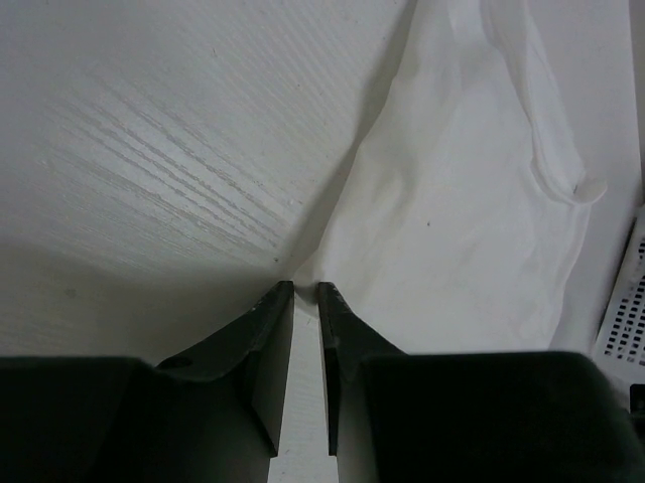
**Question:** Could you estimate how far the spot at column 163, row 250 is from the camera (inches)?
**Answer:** The depth is 4.7 inches.

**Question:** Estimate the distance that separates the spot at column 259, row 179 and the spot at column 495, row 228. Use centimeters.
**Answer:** roughly 18.9 centimeters

